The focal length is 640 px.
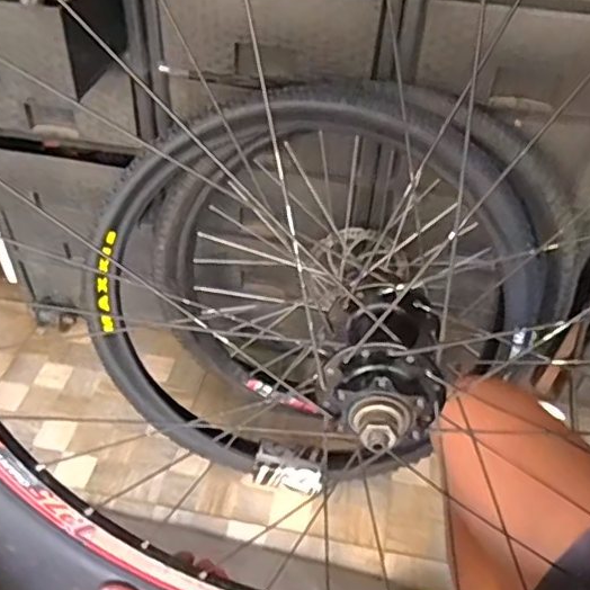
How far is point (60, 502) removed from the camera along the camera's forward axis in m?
0.473

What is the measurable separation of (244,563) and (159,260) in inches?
20.53

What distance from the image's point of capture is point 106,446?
3.956 ft

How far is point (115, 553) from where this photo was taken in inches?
19.45

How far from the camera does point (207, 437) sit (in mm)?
1116

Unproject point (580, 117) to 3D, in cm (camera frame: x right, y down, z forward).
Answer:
(40.6, -25.1, 92.7)

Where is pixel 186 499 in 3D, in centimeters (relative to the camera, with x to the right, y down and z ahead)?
(-19.6, 36.9, 113.0)

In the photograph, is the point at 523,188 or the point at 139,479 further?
the point at 139,479

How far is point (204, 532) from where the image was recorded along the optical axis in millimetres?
1078

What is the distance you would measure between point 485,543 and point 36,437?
0.870m

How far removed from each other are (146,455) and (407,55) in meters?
0.826

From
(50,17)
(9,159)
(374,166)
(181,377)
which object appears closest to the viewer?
(50,17)

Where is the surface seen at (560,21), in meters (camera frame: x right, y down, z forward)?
(0.340, -0.349, 0.840)

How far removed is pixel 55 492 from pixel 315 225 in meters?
0.674

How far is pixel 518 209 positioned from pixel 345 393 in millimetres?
696

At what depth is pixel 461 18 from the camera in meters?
0.874

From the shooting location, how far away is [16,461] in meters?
0.454

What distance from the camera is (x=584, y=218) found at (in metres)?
1.029

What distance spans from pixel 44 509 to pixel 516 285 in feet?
2.394

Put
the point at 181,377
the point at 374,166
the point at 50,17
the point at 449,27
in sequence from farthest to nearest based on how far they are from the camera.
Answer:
the point at 181,377 → the point at 374,166 → the point at 449,27 → the point at 50,17

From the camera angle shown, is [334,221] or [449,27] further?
[334,221]

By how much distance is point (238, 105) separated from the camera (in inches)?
33.40

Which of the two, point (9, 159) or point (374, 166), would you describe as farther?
point (9, 159)
